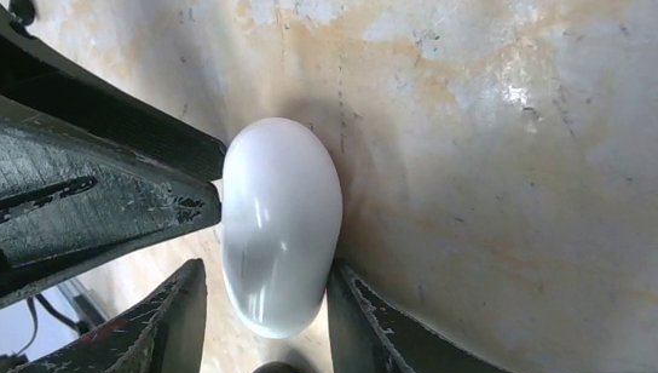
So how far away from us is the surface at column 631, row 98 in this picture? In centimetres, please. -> about 7.9 cm
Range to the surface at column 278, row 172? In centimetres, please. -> about 12.5 cm
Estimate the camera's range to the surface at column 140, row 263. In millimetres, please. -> about 317 mm
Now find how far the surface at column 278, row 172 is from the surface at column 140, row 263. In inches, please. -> about 8.9 in
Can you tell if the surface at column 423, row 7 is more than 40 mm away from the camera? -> yes
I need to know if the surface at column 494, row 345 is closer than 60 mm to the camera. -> no
